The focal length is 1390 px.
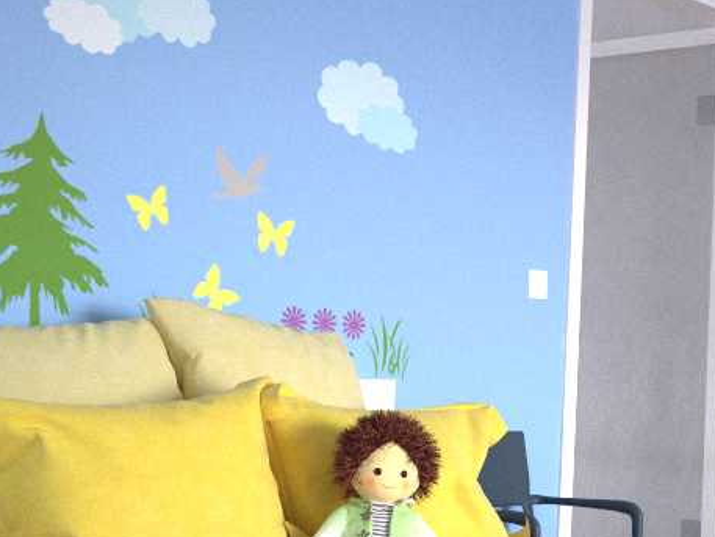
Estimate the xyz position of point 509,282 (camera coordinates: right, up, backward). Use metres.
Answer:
(0.43, -0.04, -3.87)

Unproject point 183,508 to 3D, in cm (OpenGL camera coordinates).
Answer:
(-28, -39, -227)

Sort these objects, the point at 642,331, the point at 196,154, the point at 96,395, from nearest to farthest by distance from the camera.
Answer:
the point at 96,395
the point at 196,154
the point at 642,331

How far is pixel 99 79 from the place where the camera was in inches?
118

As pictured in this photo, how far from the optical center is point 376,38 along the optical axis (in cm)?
353

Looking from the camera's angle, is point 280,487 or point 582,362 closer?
point 280,487

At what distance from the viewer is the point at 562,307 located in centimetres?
403

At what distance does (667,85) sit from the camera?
4964 millimetres

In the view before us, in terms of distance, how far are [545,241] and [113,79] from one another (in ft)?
4.80

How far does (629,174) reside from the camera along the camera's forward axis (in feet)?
16.6

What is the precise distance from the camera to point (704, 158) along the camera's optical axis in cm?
483

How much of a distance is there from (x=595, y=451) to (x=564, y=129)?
4.97 feet

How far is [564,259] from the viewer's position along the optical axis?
4033 millimetres

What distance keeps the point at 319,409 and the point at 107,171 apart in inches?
29.9

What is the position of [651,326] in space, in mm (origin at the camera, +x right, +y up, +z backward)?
(1063, -209, -4934)

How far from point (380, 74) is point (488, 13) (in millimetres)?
461

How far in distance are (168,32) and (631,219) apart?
2.41 meters

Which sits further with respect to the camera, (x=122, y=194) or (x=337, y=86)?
(x=337, y=86)

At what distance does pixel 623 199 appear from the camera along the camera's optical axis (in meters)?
5.06

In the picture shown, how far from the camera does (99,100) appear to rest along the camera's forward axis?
2.99m

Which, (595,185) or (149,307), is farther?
(595,185)

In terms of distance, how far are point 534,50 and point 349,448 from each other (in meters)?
1.87

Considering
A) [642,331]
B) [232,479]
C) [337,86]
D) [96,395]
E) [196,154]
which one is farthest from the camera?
[642,331]
